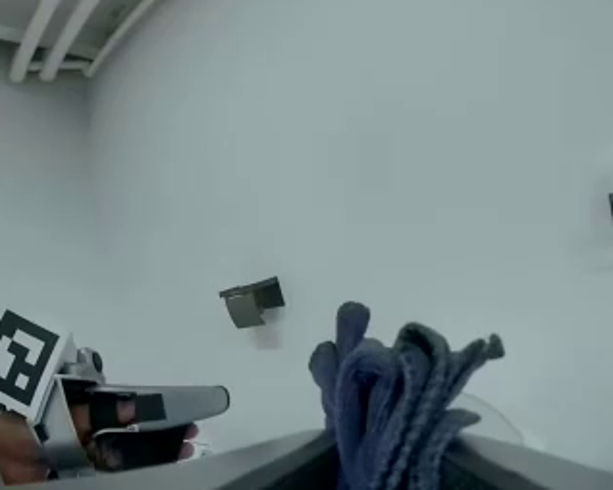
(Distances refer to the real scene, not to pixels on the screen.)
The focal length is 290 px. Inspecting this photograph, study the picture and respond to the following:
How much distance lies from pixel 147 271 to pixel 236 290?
2.242 feet

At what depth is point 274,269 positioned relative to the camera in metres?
0.96

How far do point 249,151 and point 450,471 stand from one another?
1020 mm

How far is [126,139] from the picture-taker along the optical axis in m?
1.40

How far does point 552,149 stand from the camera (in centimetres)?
53.0

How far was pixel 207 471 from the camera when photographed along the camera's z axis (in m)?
0.07

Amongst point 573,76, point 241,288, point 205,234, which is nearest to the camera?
point 573,76

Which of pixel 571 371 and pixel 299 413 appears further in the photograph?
pixel 299 413

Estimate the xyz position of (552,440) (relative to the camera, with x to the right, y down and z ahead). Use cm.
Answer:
(68.0, 55.5, 52.1)

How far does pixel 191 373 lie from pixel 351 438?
139.0 cm

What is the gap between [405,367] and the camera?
80mm

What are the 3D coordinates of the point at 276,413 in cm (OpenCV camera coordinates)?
(-13.8, 63.8, 102.3)

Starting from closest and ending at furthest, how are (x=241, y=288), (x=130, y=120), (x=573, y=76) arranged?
(x=573, y=76) < (x=241, y=288) < (x=130, y=120)

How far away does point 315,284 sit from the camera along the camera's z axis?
889 millimetres

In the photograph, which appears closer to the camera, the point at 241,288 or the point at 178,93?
the point at 241,288

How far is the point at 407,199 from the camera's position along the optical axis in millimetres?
727

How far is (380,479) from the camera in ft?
0.23

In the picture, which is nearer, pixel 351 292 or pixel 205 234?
pixel 351 292

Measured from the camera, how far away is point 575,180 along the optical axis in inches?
19.82

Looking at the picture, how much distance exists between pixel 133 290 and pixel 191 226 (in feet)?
1.94

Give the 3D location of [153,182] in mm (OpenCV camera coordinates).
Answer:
(-675, -281, 1273)

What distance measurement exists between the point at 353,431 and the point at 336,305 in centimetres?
78.7

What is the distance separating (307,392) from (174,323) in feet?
2.29
